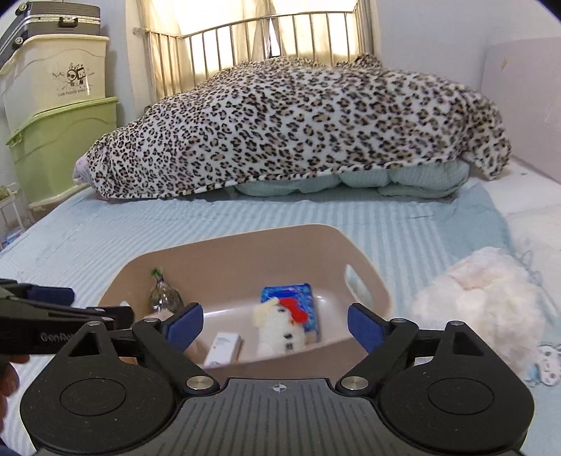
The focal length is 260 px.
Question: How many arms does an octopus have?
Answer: An octopus has eight arms.

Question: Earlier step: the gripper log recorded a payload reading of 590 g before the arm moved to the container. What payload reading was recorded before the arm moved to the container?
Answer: 590 g

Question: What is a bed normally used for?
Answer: A bed is normally used for sleeping or resting.

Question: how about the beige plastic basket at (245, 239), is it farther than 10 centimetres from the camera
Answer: Yes.

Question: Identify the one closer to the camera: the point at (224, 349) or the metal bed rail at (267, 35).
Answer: The point at (224, 349).

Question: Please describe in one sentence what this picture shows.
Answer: A black gripper is positioned in front of an open beige container holding several small items, on a bed with blue striped bedding and a spotted animal-print cover.

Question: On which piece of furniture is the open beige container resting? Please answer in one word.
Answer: Bed

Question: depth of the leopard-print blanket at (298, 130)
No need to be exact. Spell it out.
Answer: Sixty centimetres.

